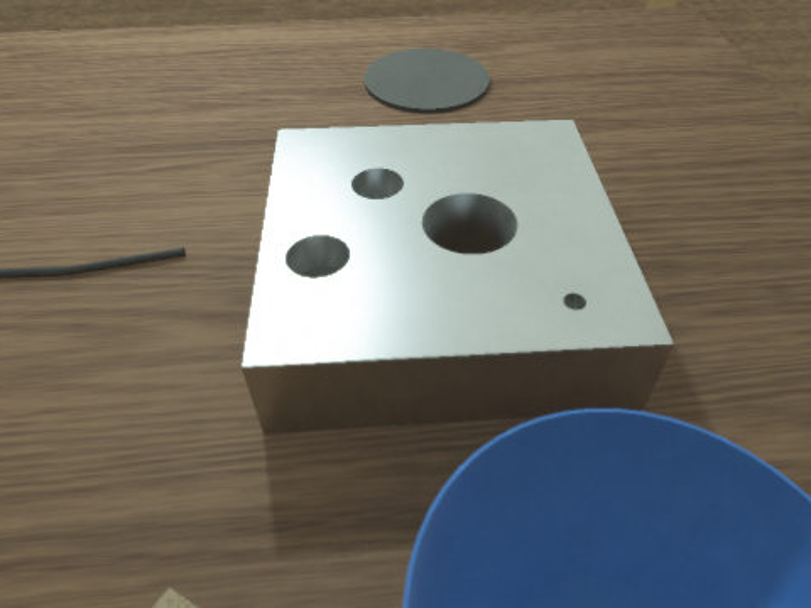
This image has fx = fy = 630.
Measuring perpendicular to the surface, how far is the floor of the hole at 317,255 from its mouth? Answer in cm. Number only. 2.1
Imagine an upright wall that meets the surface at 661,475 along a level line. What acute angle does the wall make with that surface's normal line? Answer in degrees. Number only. 65
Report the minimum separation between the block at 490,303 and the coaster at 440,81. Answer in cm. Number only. 9.4
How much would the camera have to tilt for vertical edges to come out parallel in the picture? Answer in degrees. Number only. 47
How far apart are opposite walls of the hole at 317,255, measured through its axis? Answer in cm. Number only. 3.0
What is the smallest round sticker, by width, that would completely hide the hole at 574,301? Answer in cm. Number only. 1.0
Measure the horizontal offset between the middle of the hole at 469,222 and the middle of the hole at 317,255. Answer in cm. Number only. 7.4
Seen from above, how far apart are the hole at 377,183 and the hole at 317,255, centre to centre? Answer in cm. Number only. 6.0
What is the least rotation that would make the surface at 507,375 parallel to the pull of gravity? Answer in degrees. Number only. 0
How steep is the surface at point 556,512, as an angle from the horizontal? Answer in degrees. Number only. 50
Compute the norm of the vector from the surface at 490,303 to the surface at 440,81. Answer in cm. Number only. 28.1
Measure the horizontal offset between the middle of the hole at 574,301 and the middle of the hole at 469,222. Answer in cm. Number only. 6.7
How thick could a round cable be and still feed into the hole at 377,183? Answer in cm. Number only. 2.7
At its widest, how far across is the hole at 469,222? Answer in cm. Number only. 4.6
